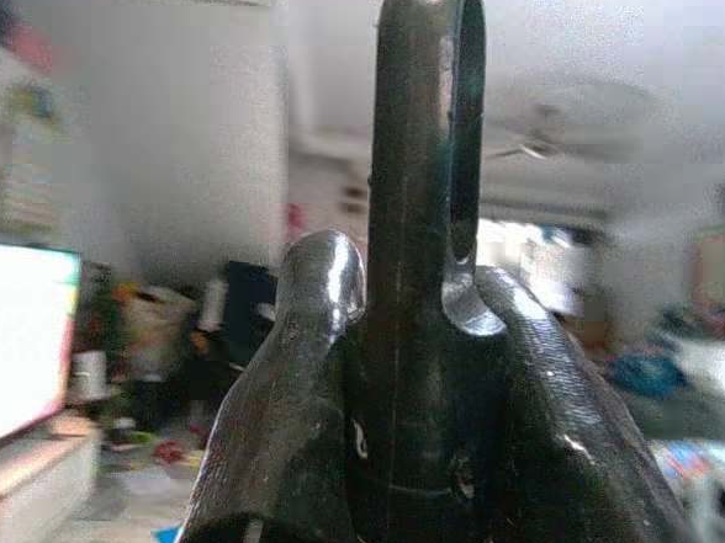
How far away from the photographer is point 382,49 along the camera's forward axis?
0.221 ft

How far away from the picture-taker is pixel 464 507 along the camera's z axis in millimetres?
63

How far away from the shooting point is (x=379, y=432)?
2.51 inches

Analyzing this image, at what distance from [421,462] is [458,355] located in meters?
0.014

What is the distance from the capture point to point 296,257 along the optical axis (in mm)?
90

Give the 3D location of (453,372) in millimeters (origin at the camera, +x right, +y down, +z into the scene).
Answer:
(11, 12, 62)

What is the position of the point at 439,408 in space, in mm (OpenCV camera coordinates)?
(9, 17, 62)

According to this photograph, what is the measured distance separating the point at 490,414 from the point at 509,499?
1.0 centimetres

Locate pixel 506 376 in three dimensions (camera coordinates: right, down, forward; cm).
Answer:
(1.9, 1.4, 6.5)

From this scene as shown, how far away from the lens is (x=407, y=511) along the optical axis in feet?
0.207

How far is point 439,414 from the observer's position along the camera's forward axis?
0.062m

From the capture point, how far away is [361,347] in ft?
0.215

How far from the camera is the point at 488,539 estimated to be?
0.070 metres

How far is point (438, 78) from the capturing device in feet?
0.210

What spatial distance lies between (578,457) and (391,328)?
25mm
